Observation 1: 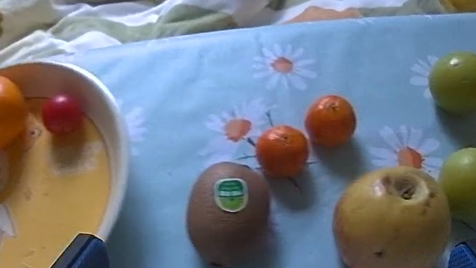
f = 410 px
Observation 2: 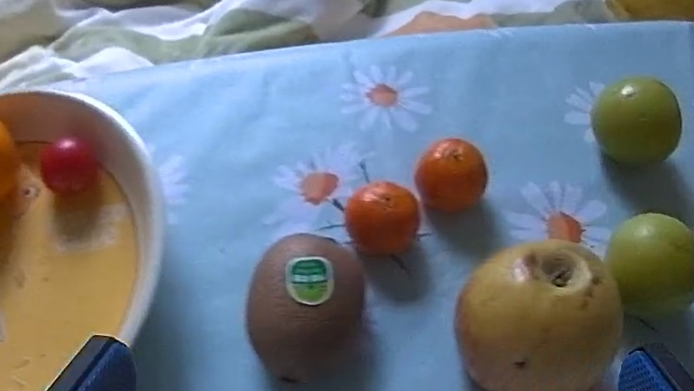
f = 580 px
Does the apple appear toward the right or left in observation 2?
right
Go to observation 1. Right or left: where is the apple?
right
